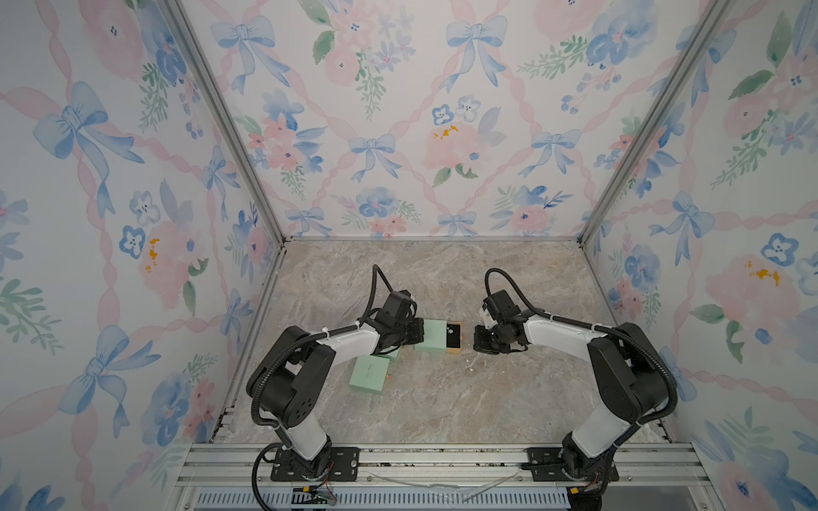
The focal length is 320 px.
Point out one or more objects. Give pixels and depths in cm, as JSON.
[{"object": "small green jewelry box", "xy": [369, 374], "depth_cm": 86.5}, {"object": "green jewelry box", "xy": [393, 352], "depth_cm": 82.6}, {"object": "green jewelry box", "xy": [435, 342], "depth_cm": 92.7}, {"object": "aluminium base rail", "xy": [391, 478], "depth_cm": 74.7}]
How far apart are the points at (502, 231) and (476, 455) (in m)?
0.80
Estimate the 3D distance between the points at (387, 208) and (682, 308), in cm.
92.4
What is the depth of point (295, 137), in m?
0.96
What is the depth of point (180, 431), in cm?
74.5
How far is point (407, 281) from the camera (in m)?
1.11
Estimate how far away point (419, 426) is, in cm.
81.6
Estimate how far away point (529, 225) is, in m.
1.23
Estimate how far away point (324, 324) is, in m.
1.00
